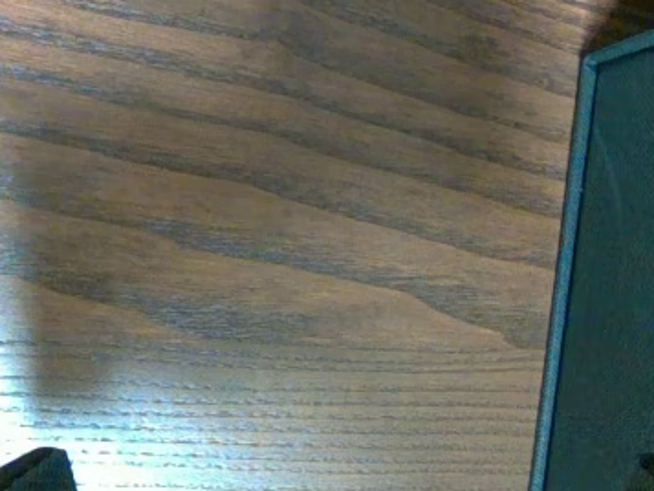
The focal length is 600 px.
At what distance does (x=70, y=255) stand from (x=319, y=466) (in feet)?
0.257

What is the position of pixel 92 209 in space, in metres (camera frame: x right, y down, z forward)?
(-0.051, -0.008, 0.130)

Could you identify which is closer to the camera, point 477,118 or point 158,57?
point 158,57

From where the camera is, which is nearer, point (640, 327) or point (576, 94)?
point (640, 327)

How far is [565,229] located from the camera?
0.529ft

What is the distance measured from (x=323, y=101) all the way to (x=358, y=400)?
7.4 cm

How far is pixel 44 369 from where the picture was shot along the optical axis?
0.426 ft

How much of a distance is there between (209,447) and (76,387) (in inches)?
1.32

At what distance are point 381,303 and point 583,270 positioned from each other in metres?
0.055

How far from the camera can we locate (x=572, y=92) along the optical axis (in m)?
0.160

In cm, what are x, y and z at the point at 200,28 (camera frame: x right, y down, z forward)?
(-2.8, -4.8, 13.4)

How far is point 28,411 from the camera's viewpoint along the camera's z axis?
0.425ft

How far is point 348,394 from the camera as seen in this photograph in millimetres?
149

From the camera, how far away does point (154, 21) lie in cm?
13.1

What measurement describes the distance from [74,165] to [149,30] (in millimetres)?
33

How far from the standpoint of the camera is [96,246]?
13.1 centimetres

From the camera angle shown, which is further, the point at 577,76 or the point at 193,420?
the point at 577,76

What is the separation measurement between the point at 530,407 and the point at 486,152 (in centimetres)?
7.2

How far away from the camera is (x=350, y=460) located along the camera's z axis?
15.1 cm

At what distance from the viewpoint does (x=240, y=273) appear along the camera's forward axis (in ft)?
0.459

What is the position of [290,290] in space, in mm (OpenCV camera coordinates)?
(-9, 11, 143)
